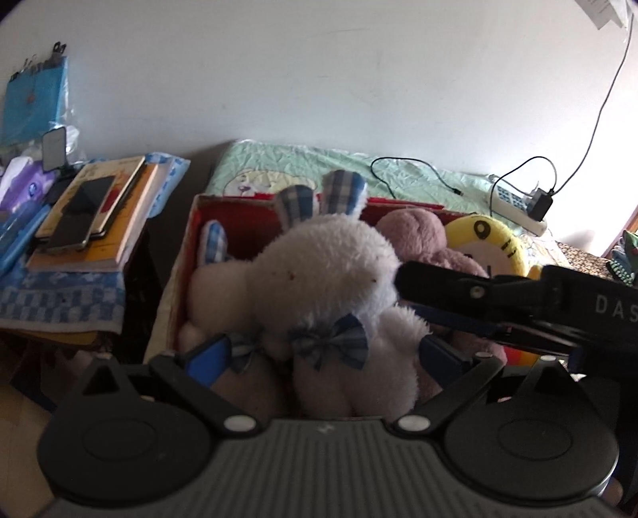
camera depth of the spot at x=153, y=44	0.385 m.
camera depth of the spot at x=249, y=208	0.232 m.
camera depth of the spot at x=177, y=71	0.443 m.
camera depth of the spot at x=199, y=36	0.399 m.
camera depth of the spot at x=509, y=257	0.214 m.
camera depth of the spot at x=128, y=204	0.373 m.
